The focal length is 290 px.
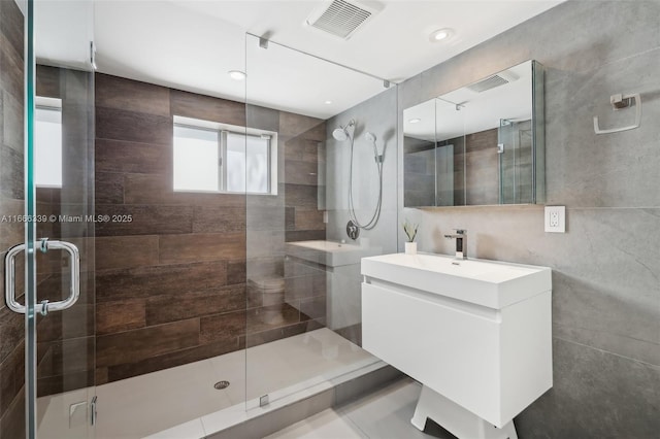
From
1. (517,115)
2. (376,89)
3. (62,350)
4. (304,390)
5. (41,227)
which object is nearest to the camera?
(41,227)

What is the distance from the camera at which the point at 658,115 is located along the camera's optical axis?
3.78 ft

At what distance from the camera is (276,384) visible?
183cm

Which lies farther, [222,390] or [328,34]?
[222,390]

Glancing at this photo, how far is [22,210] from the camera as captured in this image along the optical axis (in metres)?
0.96

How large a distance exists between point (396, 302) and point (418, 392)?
2.94 ft

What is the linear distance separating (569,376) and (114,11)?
9.56 feet

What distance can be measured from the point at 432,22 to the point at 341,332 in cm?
202

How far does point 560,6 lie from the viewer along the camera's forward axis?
1.41m

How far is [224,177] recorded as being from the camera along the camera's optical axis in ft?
8.39

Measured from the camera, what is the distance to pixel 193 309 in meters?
2.41

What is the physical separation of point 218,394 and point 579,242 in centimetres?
228

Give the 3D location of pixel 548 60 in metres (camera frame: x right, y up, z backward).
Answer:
(1.10, 0.80, -1.47)

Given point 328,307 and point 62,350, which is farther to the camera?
point 328,307

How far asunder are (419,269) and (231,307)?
70.7 inches

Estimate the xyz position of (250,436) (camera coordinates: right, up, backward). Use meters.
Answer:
(-0.43, -1.17, -1.57)

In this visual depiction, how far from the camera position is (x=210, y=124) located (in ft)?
8.37

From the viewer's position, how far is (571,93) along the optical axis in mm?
1387

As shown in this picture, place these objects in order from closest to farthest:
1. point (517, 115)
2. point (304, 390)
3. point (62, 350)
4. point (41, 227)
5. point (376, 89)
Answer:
point (41, 227), point (62, 350), point (517, 115), point (304, 390), point (376, 89)

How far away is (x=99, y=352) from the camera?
2.09 metres

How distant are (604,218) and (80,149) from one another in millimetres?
2231

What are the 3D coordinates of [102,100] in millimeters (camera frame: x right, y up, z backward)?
(-1638, 858, -2102)

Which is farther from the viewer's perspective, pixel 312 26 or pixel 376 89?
pixel 376 89
